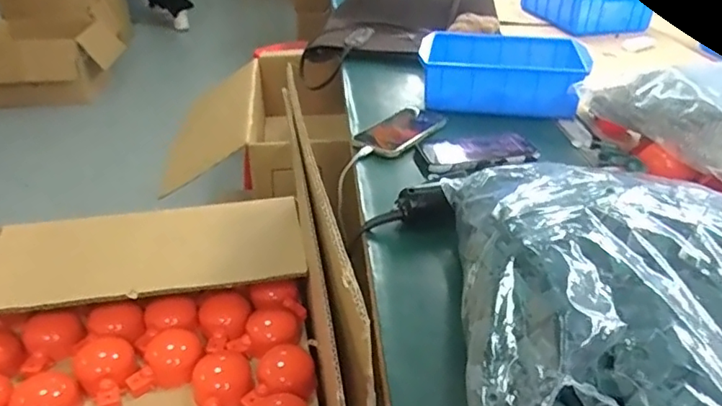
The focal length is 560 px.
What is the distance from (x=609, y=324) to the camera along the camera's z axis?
344 millimetres

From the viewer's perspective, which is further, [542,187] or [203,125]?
[203,125]

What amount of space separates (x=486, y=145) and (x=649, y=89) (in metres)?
0.201

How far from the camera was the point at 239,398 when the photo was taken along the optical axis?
569 mm

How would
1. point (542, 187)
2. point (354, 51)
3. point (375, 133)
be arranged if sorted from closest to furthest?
point (542, 187)
point (375, 133)
point (354, 51)

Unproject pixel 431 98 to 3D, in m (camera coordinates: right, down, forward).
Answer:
(0.108, -0.160, 0.857)

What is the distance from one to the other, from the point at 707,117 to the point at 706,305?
1.131ft

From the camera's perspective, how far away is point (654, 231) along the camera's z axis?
1.319ft

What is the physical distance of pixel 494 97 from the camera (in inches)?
32.53

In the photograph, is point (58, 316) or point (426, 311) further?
point (58, 316)

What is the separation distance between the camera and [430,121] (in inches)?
31.94

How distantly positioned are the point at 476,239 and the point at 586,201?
9.0cm

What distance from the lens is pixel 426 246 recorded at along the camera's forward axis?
572 mm

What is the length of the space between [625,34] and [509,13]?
31.2 centimetres

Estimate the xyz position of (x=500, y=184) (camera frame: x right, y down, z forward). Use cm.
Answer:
(13.0, -1.7, 51.9)

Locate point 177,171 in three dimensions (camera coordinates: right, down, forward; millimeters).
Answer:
(-352, -61, 1073)

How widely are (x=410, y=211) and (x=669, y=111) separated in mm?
326

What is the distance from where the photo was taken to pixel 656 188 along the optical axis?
1.447 feet

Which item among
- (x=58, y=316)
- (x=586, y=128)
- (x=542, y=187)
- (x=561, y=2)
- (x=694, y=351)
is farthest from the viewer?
(x=561, y=2)

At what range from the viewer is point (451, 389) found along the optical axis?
41.3 centimetres

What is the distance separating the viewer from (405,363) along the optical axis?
0.437 m

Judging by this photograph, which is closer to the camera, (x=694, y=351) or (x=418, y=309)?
(x=694, y=351)

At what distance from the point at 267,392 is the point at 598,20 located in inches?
42.73
